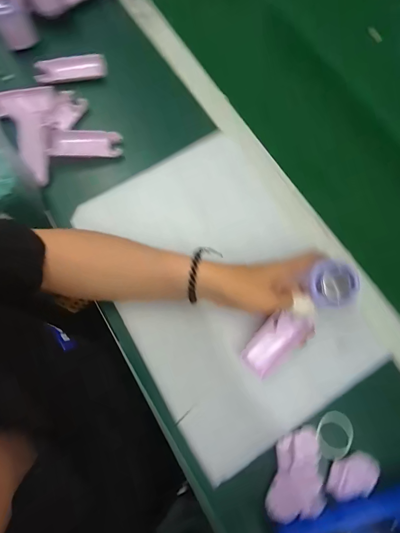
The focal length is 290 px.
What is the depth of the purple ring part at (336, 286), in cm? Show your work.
Endpoints: (306, 283), (359, 283)
Physical span: about 6.1 cm
Span in pixels = 359 - 306 = 53 px
Depth = focal length * physical span / span in pixels = 290 * 6.1 / 53 = 33.4 cm
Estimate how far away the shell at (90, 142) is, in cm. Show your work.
Endpoints: (48, 148), (122, 150)
Physical span: about 11.4 cm
Span in pixels = sqrt((122 - 48)^2 + (150 - 148)^2) = 74 px
Depth = focal length * physical span / span in pixels = 290 * 11.4 / 74 = 44.7 cm
